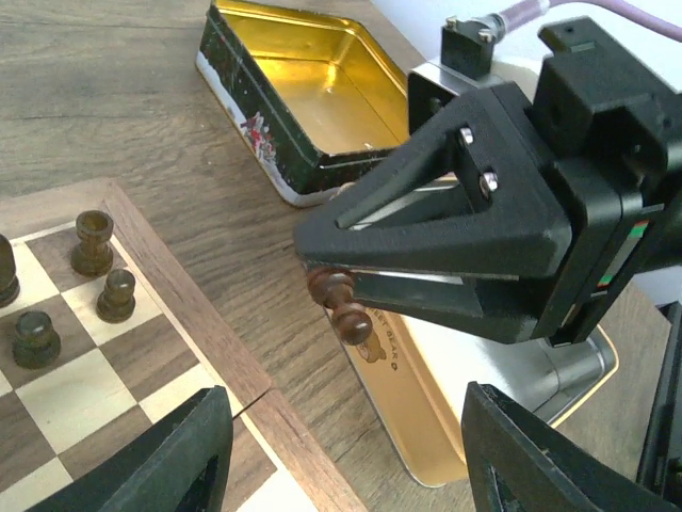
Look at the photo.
the surface at (318,59) distance from viewpoint ... 17.1 inches
the surface at (339,495) depth ... 7.4 inches
the surface at (557,194) z distance from camera ... 4.3 inches
